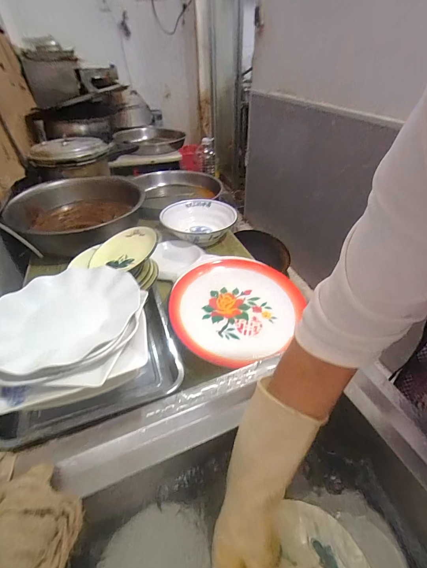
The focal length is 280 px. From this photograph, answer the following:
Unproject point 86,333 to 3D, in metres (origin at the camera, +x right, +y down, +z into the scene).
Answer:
(-0.176, 0.069, 0.382)

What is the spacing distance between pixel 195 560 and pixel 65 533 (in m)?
0.17

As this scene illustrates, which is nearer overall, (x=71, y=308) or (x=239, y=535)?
(x=239, y=535)

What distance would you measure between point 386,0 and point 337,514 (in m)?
1.40

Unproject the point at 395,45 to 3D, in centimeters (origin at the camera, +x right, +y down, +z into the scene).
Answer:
(66.2, -86.9, 100.4)

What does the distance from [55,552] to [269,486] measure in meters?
0.22

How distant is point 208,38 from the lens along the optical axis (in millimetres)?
2145

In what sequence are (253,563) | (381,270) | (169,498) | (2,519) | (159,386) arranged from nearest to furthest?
(381,270) < (2,519) < (253,563) < (169,498) < (159,386)

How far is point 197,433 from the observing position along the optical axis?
0.36 m

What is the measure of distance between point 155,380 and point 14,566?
10.45 inches

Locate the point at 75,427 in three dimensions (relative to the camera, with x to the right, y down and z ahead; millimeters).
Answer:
(-198, 206, 395)

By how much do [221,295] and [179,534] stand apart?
1.279 feet

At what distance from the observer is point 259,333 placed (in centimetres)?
52.9

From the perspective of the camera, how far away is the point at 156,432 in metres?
0.36

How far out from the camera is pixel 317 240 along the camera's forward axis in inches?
74.03

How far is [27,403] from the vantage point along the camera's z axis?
0.34m

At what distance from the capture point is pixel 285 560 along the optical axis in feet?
1.10

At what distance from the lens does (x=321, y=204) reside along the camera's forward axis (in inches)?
65.60

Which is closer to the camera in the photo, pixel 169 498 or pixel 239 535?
pixel 239 535

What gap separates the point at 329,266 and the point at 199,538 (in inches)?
71.13

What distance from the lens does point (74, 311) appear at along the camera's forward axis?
42.7 cm

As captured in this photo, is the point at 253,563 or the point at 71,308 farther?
the point at 71,308

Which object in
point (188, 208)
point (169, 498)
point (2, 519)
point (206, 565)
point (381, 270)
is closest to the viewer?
point (381, 270)
